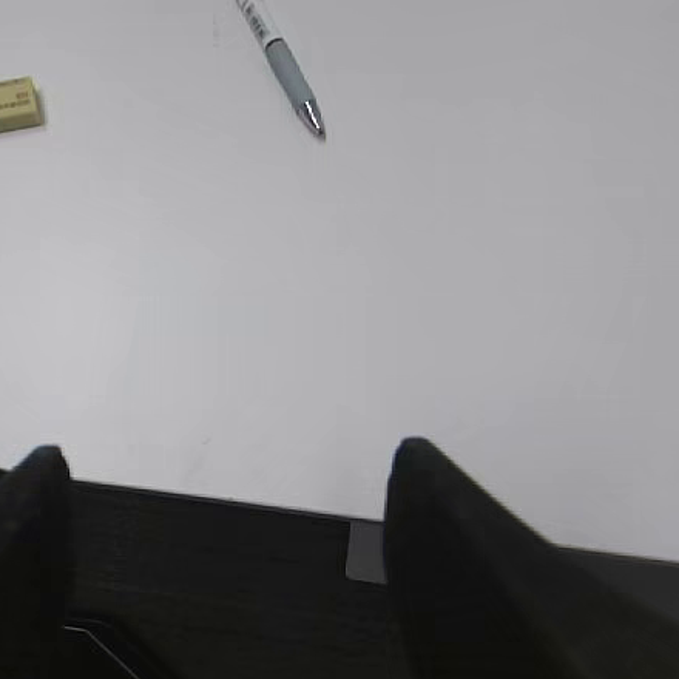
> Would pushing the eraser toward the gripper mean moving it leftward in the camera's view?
no
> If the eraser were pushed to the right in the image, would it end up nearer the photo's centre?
yes
